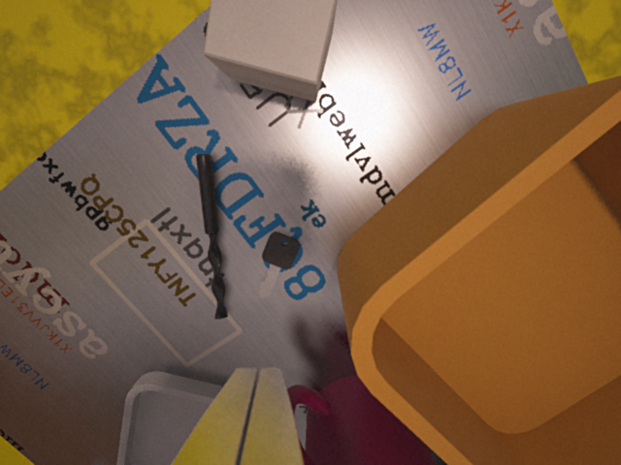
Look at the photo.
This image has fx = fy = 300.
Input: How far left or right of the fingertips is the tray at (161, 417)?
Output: left: 3.5 inches
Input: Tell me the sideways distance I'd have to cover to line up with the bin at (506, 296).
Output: right: 5.2 inches
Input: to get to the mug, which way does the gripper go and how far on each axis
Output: right: 1.5 inches, down: 3.4 inches, forward: 1.6 inches
